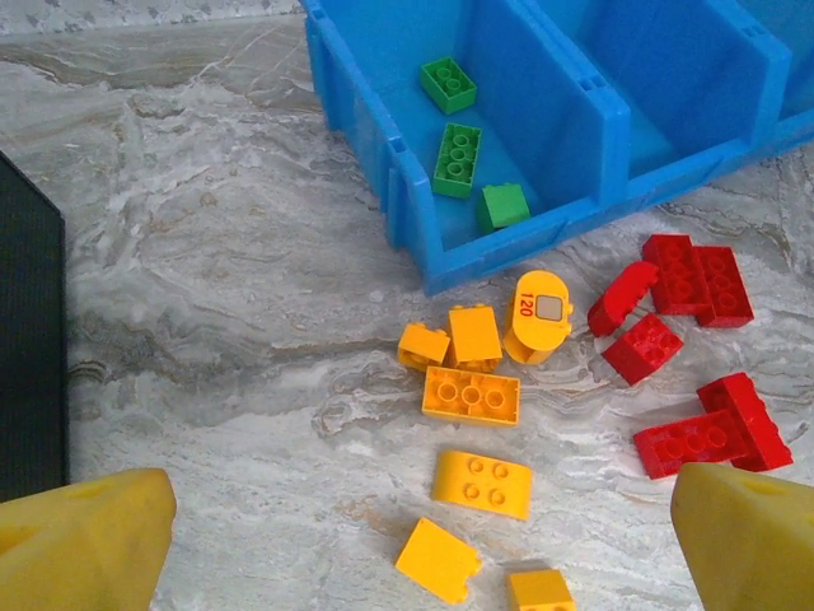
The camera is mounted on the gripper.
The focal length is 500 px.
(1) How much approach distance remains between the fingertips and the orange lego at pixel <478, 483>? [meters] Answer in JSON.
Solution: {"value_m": 0.167}
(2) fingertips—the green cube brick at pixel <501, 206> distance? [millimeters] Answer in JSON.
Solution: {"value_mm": 321}
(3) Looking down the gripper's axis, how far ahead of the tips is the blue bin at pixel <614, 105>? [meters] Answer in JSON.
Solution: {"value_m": 0.291}
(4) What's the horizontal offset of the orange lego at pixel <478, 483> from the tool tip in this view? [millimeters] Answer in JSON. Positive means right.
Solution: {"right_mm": 38}
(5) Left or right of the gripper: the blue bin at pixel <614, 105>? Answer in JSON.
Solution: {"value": "right"}
